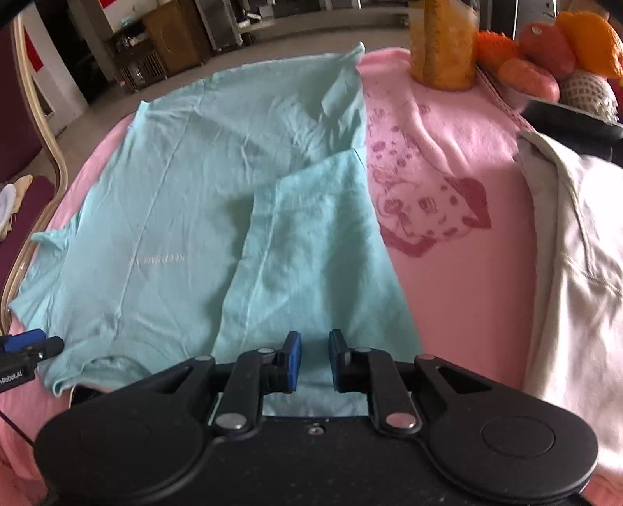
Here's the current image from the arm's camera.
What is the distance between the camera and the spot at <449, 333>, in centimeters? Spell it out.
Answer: Sixteen centimetres.
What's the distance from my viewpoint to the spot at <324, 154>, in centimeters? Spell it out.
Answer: Twenty-five centimetres.
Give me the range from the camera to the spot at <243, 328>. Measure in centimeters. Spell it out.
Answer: Eighteen centimetres.
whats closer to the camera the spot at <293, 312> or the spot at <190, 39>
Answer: The spot at <293, 312>.
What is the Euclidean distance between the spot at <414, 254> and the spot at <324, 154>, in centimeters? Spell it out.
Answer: Twelve centimetres.
